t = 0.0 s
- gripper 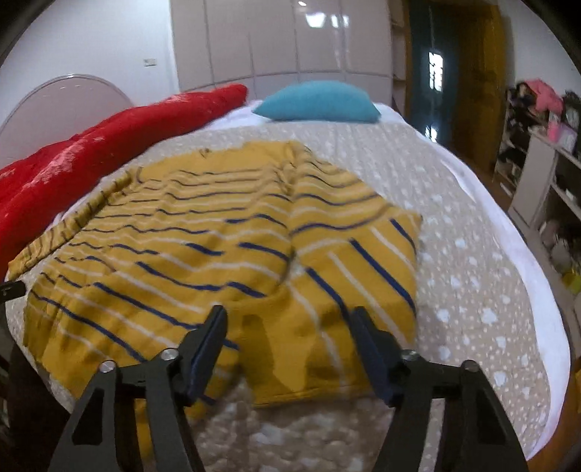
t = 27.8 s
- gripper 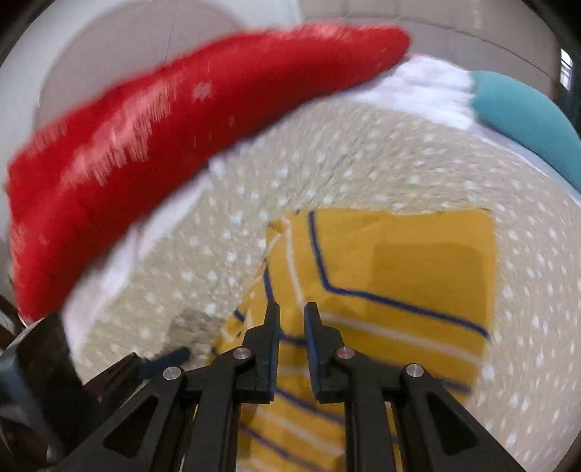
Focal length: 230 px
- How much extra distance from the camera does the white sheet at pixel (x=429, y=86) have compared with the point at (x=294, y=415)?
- 0.363 metres
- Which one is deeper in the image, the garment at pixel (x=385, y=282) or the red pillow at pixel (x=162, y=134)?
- the red pillow
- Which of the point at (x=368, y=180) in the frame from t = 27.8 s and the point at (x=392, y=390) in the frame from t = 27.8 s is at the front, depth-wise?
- the point at (x=392, y=390) in the frame from t = 27.8 s
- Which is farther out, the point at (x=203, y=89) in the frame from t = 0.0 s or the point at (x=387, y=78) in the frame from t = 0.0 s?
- the point at (x=203, y=89) in the frame from t = 0.0 s
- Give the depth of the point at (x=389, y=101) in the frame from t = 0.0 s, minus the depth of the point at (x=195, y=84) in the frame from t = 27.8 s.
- 1.446 metres
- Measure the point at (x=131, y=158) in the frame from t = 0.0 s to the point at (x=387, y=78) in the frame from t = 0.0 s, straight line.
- 2.134 metres
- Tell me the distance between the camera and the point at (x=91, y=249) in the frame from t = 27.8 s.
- 0.287 metres
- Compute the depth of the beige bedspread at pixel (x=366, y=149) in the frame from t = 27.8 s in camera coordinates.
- 0.317 metres
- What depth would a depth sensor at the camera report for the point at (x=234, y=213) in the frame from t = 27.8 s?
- 0.294 metres
